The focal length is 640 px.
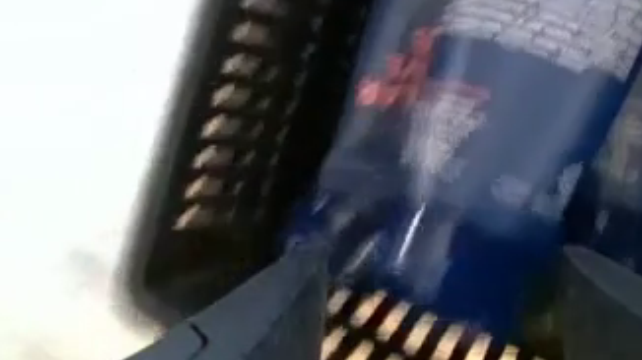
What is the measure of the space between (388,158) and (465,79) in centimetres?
2.3

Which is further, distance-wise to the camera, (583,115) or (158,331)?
(158,331)

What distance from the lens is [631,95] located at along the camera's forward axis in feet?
0.369

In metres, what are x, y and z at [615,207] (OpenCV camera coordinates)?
(0.055, 0.005, 0.115)

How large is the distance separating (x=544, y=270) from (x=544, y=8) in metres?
0.045

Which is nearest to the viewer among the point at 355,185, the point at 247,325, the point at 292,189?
the point at 247,325

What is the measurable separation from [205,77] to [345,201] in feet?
0.123

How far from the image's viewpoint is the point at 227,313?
79 millimetres

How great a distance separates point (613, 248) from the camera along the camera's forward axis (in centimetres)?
11.5

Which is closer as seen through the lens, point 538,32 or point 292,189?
point 538,32

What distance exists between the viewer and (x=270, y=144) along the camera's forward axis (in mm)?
145

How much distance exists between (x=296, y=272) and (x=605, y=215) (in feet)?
0.202

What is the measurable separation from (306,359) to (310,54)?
74 mm

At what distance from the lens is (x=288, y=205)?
15.4 centimetres

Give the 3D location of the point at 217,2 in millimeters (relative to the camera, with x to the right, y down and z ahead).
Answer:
(-20, -35, 126)

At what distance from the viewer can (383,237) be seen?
11.5 centimetres

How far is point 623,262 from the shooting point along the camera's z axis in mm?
114

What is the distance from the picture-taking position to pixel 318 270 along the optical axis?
97 millimetres

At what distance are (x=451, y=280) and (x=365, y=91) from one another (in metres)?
0.043

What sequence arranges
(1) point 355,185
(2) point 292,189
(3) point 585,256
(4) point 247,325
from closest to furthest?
(4) point 247,325
(3) point 585,256
(1) point 355,185
(2) point 292,189

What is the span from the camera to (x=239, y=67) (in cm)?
13.3

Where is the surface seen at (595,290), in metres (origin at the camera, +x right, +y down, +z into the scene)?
(0.038, 0.015, 0.086)

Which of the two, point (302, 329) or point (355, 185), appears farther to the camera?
point (355, 185)
